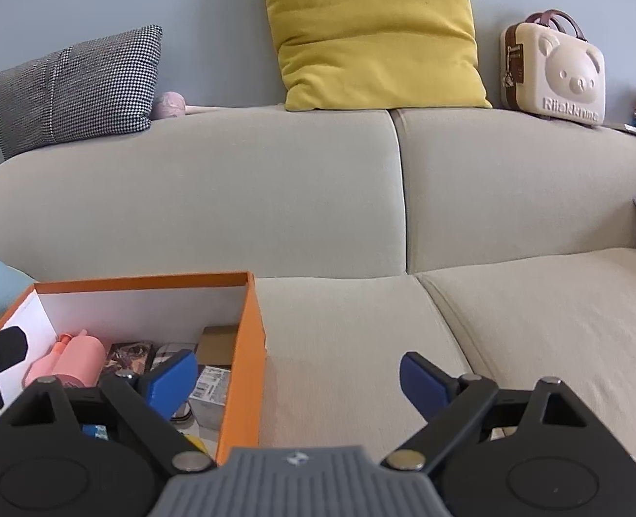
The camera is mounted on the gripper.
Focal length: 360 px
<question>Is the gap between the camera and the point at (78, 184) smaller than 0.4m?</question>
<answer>No</answer>
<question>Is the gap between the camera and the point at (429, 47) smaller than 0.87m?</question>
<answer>Yes</answer>
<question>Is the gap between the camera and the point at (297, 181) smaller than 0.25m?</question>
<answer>No</answer>
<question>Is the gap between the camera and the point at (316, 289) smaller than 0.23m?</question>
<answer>No</answer>
